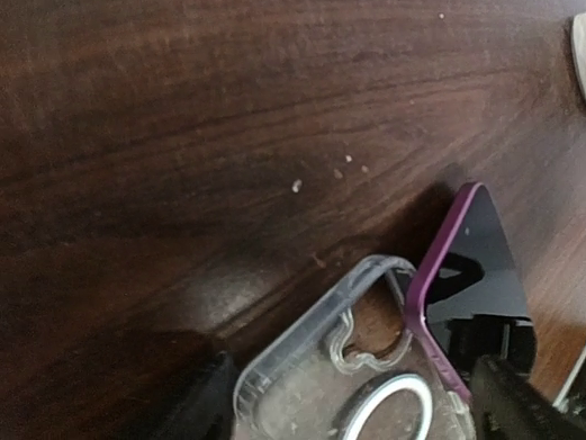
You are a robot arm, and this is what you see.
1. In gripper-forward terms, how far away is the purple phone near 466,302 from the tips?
1.8 inches
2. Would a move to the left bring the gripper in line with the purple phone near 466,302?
no
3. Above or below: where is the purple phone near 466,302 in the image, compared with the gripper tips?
above
